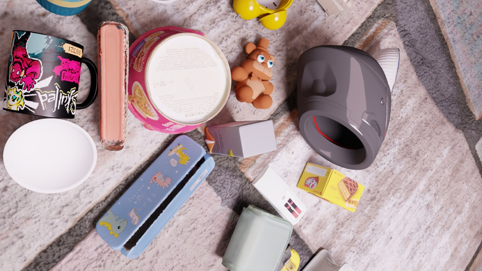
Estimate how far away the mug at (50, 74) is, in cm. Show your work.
Edges: (6, 74), (97, 74)
Physical size ≈ 12.3 cm
Size in the image = 97 − 6 = 91 px
Focal length ≈ 350 px
Depth = focal length × physical size / size in the image = 350 × 12.3 / 91 = 47.3 cm
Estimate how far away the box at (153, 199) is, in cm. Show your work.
Edges: (200, 145), (111, 247)
Physical size ≈ 22.6 cm
Size in the image = √((200 − 111)² + (247 − 145)²) = 135 px
Depth = focal length × physical size / size in the image = 350 × 22.6 / 135 = 58.6 cm
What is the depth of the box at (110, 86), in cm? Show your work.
Edges: (112, 21), (112, 150)
Physical size ≈ 19.0 cm
Size in the image = 150 − 21 = 129 px
Depth = focal length × physical size / size in the image = 350 × 19.0 / 129 = 51.6 cm
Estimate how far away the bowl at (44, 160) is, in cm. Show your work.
Edges: (2, 155), (97, 155)
Physical size ≈ 13.1 cm
Size in the image = 97 − 2 = 95 px
Depth = focal length × physical size / size in the image = 350 × 13.1 / 95 = 48.3 cm
